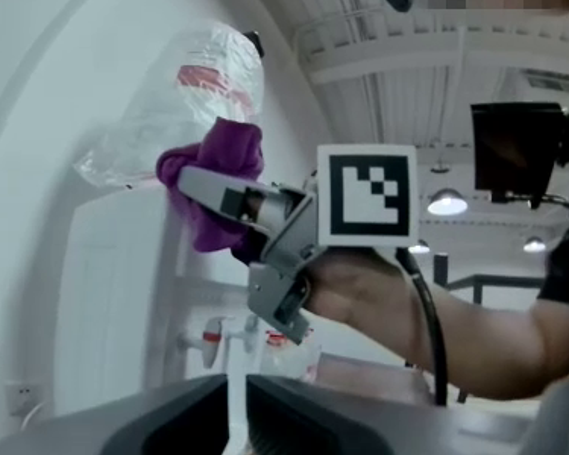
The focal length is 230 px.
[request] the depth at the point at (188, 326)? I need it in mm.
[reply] Around 262 millimetres.
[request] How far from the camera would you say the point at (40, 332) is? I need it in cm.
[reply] Around 28.6 centimetres.
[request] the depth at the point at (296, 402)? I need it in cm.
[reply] Around 7.1 centimetres.
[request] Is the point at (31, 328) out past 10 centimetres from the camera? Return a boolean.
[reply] True
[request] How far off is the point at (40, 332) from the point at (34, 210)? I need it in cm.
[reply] Around 28.9 centimetres.
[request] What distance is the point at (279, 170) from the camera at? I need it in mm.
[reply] Around 1560 millimetres.
